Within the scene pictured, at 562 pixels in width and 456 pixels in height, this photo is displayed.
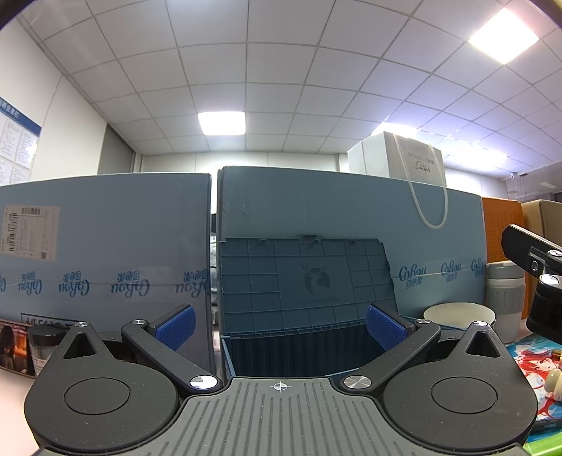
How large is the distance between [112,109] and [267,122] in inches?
76.96

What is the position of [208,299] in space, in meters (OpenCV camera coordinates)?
(-0.087, 0.067, 0.299)

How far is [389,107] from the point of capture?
8.653ft

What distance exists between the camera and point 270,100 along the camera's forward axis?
2585mm

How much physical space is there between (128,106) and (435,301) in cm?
324.0

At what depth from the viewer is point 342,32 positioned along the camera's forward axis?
1537 mm

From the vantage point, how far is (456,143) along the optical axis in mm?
3282

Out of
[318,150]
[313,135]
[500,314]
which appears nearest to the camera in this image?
[500,314]

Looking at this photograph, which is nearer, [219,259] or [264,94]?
[219,259]

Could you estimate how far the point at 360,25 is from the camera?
1433mm

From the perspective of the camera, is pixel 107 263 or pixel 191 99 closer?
pixel 107 263

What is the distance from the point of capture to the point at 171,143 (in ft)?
11.286

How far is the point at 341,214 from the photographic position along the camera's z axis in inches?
12.42

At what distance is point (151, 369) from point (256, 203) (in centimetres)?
24.4

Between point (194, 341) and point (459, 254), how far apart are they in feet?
1.363

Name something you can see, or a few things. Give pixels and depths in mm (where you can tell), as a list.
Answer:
- shallow cream round container (458, 314): 296 mm
- large blue cardboard carton (351, 210): 319 mm
- grey lidded cylindrical cup (506, 295)
- dark blue ribbed plastic crate (302, 351): 247 mm
- black-capped clear jar (46, 346)
- shipping label (31, 233)

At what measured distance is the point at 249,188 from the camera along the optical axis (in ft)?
0.966

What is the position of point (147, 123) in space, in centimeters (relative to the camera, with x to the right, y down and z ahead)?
(-171.7, -152.2, 278.4)
